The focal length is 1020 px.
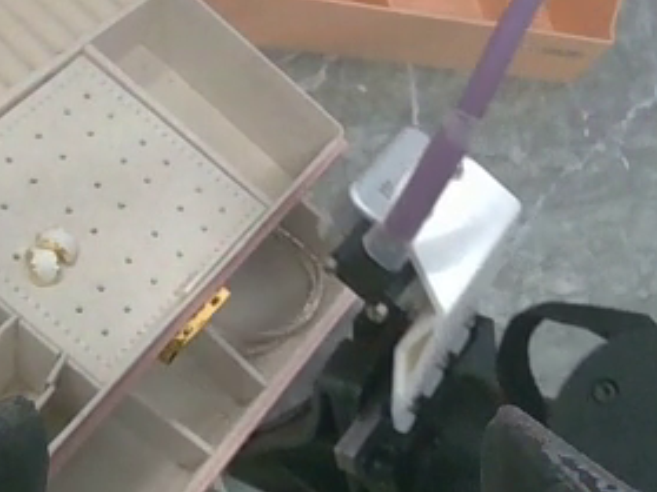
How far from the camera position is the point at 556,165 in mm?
619

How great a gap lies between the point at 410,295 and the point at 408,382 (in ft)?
0.093

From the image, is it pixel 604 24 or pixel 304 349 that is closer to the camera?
pixel 304 349

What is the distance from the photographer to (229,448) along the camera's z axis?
39.7 cm

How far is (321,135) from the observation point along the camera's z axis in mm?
439

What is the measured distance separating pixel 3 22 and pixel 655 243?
0.405 metres

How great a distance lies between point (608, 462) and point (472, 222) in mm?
87

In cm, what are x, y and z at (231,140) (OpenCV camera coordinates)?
(-4.3, -4.7, 45.7)

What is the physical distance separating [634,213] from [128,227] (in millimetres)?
365

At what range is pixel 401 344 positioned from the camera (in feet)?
0.987

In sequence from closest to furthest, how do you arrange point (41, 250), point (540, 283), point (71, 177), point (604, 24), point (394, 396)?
point (394, 396), point (41, 250), point (71, 177), point (540, 283), point (604, 24)

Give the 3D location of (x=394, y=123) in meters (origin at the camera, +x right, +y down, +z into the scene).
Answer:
(0.036, -0.067, 0.571)

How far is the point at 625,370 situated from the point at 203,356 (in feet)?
0.786

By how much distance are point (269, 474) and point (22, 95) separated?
173mm

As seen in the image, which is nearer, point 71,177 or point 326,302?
point 71,177

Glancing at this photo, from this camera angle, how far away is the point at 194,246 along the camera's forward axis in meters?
0.384

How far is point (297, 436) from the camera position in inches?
14.59

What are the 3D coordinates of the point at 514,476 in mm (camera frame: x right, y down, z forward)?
(23, 29, 125)

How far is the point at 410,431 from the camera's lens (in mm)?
308

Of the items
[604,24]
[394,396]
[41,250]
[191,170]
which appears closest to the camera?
[394,396]

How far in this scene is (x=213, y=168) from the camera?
1.330 ft

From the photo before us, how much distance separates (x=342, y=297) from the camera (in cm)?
45.9

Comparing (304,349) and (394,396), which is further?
(304,349)
